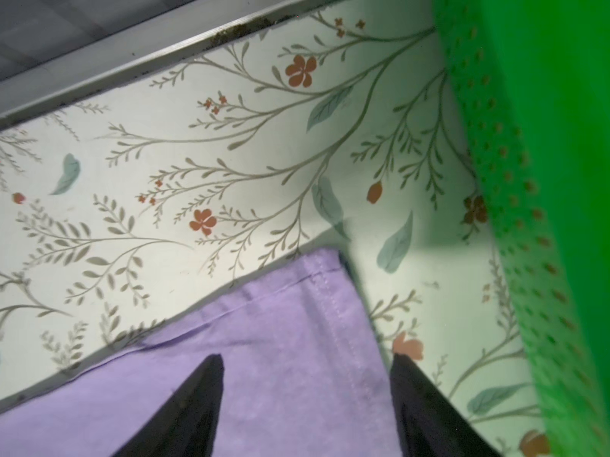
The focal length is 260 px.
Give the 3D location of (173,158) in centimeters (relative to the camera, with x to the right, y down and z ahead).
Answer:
(-7.5, -3.7, 14.6)

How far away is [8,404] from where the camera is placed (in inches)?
6.91

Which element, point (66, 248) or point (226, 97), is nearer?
point (226, 97)

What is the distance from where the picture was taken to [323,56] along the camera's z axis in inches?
5.10

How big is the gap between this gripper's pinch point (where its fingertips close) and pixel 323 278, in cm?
4.9

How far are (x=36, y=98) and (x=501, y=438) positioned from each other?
0.33 metres

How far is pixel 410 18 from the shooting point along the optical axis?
12.2 cm

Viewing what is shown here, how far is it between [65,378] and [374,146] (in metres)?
0.23

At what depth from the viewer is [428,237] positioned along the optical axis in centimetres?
12.8

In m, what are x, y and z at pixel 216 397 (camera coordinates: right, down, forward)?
(-0.029, 0.052, 0.086)

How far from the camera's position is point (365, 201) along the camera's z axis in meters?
0.13

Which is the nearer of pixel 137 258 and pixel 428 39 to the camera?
pixel 428 39

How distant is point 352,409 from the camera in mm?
140

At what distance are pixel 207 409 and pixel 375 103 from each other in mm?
136

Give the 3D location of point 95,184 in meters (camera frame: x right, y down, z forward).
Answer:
(-0.125, -0.025, 0.155)

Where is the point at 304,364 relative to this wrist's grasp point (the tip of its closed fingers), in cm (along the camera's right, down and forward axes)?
(-0.1, 2.1, 4.7)

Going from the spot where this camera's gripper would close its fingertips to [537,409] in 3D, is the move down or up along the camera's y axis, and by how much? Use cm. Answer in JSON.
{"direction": "down", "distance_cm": 3.4}

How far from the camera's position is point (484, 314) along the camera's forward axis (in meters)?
0.13

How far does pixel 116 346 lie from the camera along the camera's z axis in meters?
0.16

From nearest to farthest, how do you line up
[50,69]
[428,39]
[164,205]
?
[428,39] < [164,205] < [50,69]

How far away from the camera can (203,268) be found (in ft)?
0.48

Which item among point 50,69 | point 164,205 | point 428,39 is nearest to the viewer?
point 428,39

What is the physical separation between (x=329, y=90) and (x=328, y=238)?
72 millimetres

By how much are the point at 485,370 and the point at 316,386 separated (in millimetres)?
86

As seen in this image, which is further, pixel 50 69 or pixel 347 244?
pixel 50 69

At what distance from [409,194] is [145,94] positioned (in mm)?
154

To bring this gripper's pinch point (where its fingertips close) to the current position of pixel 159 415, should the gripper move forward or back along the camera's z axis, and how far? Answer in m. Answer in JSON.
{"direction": "back", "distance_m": 0.028}
